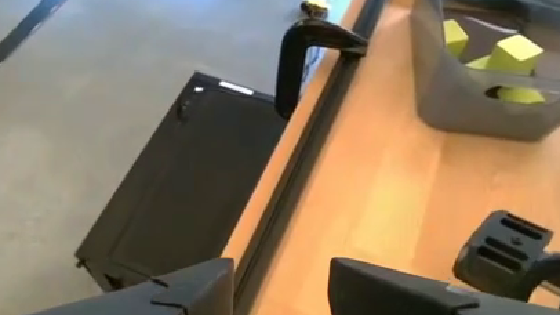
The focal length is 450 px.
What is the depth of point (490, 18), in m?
0.486
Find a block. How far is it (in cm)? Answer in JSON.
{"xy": [516, 53], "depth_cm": 39.4}
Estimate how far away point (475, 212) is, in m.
0.377
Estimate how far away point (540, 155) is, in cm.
40.8
